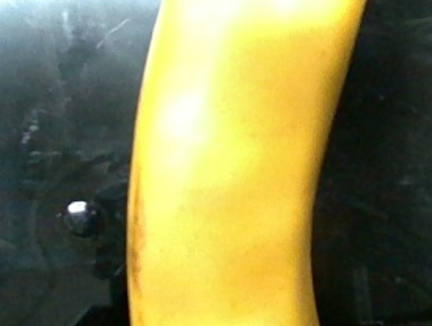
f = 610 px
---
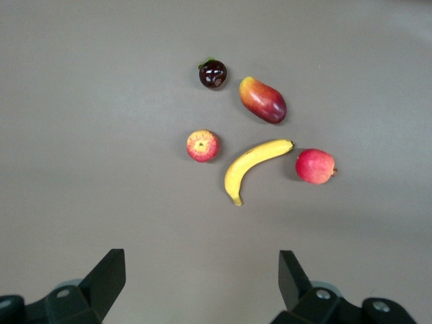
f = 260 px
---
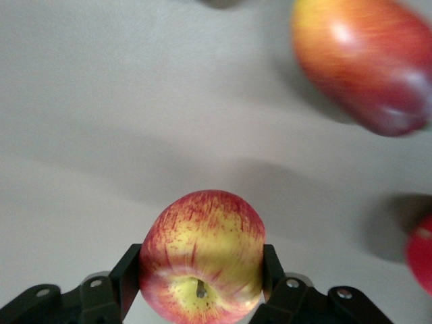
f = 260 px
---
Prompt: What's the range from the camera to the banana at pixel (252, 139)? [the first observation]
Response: 103 millimeters

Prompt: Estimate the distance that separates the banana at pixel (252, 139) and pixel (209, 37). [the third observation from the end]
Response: 18 millimeters

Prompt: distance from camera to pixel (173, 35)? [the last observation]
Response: 207 millimeters

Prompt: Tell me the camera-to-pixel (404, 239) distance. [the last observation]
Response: 243 millimeters

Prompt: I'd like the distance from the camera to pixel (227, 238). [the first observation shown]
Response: 108 millimeters

